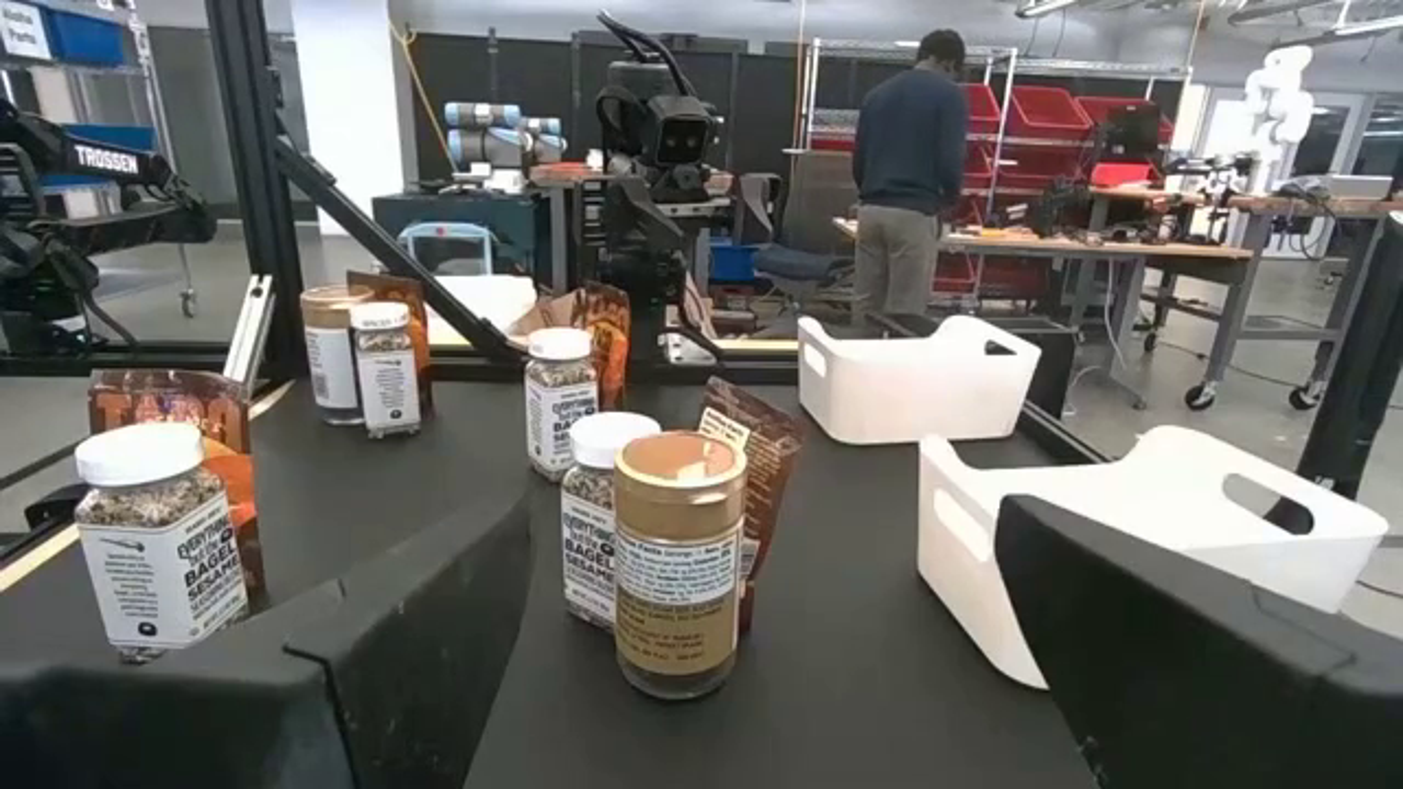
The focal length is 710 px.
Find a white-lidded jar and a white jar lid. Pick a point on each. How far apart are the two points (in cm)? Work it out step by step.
White-lidded jar: pixel (601, 435), depth ≈ 34.8 cm
White jar lid: pixel (557, 342), depth ≈ 50.8 cm
Gap in the image plane ≈ 7.9 cm
Depth gap = 50.8 - 34.8 = 16.0 cm
Distance = sqrt(gap in the image plane^2 + depth gap^2) = sqrt(7.9^2 + 16.0^2) = 17.8 cm
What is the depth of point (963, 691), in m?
0.342
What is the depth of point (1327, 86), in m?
4.426
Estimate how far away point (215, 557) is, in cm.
33.9
